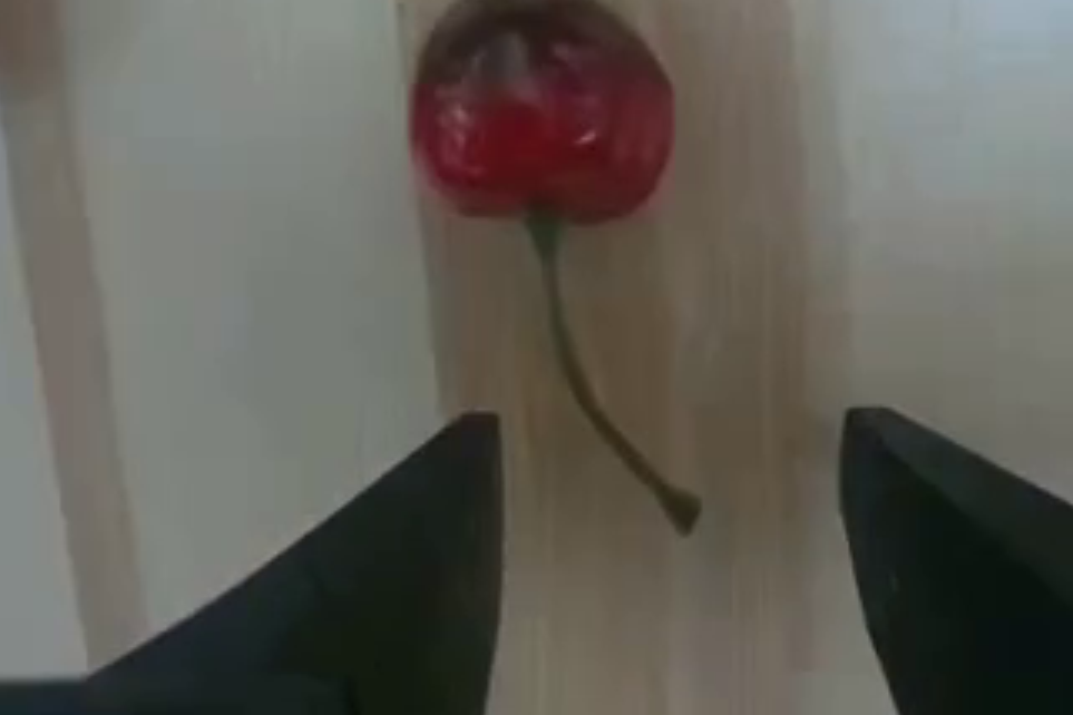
**Tell me if the red cherry at (543, 108) would slide into a 1.3 cm opening without touching the sides.**
No.

**depth of the red cherry at (543, 108)
(Unit: cm)**
9.3 cm.

